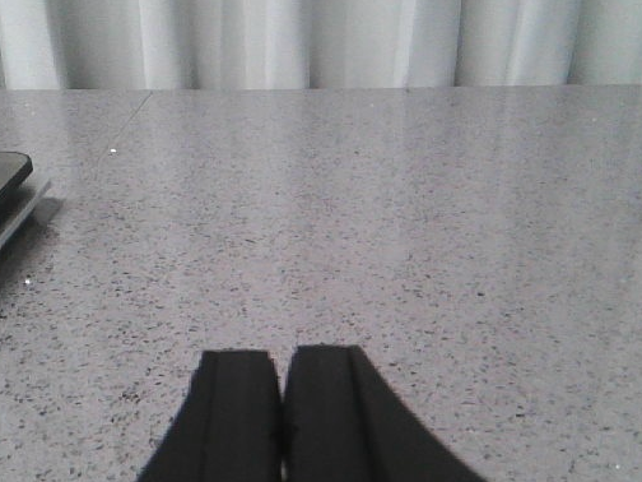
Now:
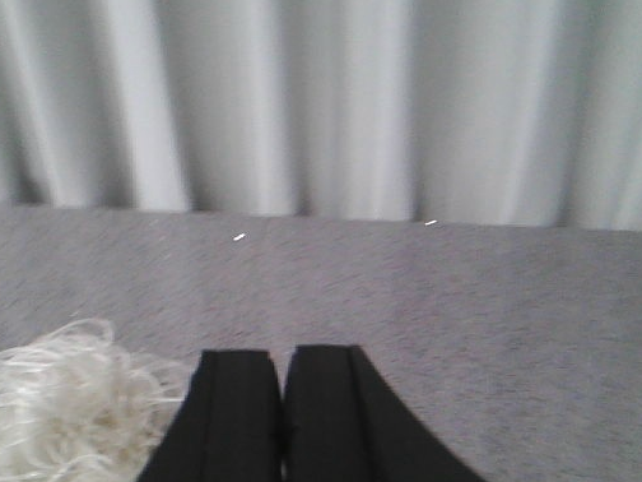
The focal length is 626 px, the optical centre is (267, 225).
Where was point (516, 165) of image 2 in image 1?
[406, 16]
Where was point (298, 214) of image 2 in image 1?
[186, 87]
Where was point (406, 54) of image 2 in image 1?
out of view
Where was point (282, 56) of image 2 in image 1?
out of view
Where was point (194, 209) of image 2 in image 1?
[68, 88]
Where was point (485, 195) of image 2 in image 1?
[379, 57]
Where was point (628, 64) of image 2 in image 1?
out of view
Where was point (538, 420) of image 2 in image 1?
[440, 186]
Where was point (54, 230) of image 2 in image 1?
out of view
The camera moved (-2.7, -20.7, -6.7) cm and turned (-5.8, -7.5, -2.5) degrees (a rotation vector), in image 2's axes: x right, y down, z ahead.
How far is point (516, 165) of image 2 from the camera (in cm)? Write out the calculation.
In image 1: (406, 16)
Lens distortion: small
Corrected for the turn = (406, 16) rotated by (5.8, 7.5, 2.5) degrees = (514, -59)
Disparity in y = -59 - 165 = -224 px
Pixels from centre = -59 - 225 = -284 px
Depth = (focal length * move down - pixels from centre * move ahead) / disparity = (626 * (-20.7) - (-284) * (-6.7)) / (-224) = (-12958.2 - 1902.8) / (-224) = -14861 / (-224) = 66.3 cm
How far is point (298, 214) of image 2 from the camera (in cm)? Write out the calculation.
In image 1: (186, 87)
Lens distortion: small
Corrected for the turn = (186, 87) rotated by (5.8, 7.5, 2.5) degrees = (275, 18)
Disparity in y = 18 - 214 = -196 px
Pixels from centre = 18 - 225 = -207 px
Depth = (focal length * move down - pixels from centre * move ahead) / disparity = (626 * (-20.7) - (-207) * (-6.7)) / (-196) = (-12958.2 - 1386.9) / (-196) = -14345.1 / (-196) = 73.2 cm
